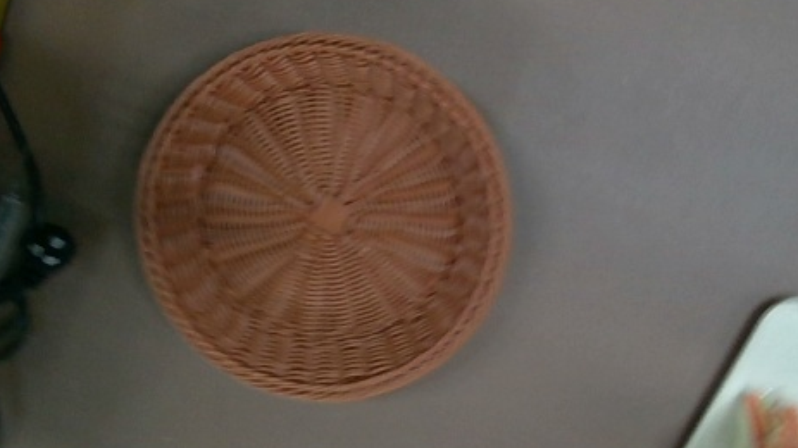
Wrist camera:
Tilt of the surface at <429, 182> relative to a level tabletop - 5 degrees
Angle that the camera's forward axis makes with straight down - 10 degrees
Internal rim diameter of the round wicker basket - 10.9 inches
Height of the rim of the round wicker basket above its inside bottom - 1.6 inches
